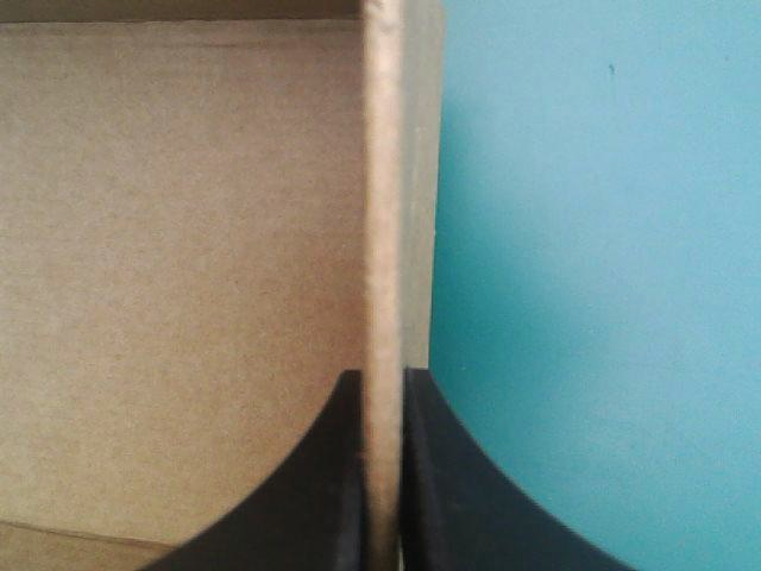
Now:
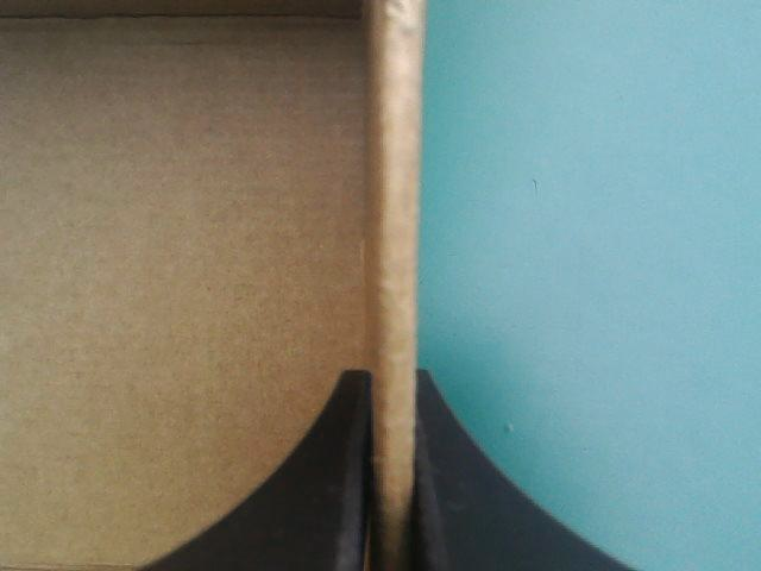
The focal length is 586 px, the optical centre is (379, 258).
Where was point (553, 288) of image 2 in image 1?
[628, 291]
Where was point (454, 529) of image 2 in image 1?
on the gripper
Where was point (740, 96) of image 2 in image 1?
out of view
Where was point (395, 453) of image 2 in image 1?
moved
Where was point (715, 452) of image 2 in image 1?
out of view
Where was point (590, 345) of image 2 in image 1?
[688, 399]
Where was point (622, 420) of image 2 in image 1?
[731, 527]
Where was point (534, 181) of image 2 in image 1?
[606, 71]
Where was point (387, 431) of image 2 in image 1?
moved
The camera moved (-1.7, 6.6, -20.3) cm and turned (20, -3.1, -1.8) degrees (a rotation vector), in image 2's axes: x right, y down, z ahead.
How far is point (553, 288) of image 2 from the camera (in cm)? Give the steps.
Same point in image 1: (628, 291)
Lens distortion: small
Without the rotation = (628, 291) rotated by (-20, 3.1, 1.8) degrees = (687, 523)
Shift in y = 523 - 288 = 235 px
Pixels from centre = 523 - 258 = 265 px
Depth = (focal length × move down - pixels from centre × move ahead) / shift = (586 × 6.6 - 265 × (-20.3)) / 235 = (3867.6 - (-5379.5)) / 235 = 9247.1 / 235 = 39.3 cm
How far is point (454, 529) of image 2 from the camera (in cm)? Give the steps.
Same point in image 1: it moves with the camera, so can't triangulate
Depth ≈ 6.8 cm
